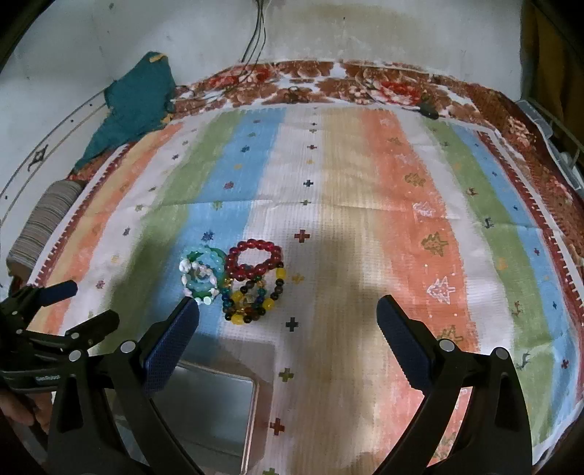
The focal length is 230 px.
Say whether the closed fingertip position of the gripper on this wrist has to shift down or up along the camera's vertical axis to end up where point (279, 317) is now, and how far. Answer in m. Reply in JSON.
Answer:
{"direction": "down", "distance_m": 0.050}

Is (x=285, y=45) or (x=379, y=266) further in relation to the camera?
(x=285, y=45)

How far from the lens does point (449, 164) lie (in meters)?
0.373

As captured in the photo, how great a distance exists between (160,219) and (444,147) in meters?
0.627

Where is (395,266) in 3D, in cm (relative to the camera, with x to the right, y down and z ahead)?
(13.0, 3.5, 26.0)

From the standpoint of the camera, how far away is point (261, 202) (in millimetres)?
340

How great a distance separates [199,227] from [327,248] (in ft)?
0.648

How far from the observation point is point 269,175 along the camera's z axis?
38.2cm

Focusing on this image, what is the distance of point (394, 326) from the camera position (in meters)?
0.091

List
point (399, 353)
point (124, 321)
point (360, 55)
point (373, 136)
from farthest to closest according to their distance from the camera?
point (360, 55)
point (373, 136)
point (124, 321)
point (399, 353)

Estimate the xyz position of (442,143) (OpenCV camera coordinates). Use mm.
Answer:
(368, -231, 419)

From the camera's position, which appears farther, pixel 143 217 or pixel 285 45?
pixel 285 45

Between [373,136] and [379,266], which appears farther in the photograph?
[373,136]

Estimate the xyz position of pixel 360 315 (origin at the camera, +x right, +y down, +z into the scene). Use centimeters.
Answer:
(7.6, 8.4, 23.0)

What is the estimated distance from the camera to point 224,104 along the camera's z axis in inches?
25.11

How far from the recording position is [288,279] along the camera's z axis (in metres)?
0.264

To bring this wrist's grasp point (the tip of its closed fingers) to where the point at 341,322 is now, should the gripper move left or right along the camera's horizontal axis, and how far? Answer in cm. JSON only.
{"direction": "right", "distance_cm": 5.3}

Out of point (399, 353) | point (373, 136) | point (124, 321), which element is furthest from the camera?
point (373, 136)

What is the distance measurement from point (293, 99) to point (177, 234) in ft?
1.754

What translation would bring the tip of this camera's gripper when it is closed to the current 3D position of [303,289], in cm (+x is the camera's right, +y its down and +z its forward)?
(1.2, 2.1, 12.5)

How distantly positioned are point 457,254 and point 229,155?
458 millimetres

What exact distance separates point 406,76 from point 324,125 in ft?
1.661

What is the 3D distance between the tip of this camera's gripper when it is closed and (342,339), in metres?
0.123

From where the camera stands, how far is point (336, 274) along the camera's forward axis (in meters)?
0.261

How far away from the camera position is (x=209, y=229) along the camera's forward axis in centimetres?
32.6

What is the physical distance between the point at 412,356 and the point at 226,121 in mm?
650

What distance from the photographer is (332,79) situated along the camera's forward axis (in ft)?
2.077
